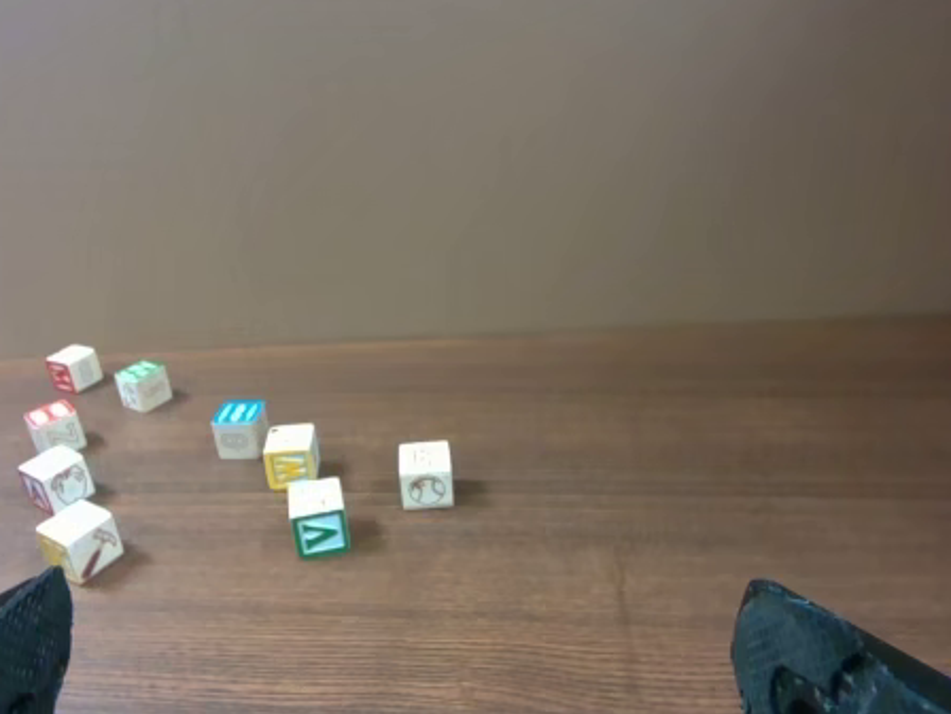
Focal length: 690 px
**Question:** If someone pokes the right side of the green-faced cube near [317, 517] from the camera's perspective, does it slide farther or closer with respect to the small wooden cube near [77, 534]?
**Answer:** closer

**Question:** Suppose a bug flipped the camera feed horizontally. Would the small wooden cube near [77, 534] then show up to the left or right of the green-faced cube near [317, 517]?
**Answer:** right

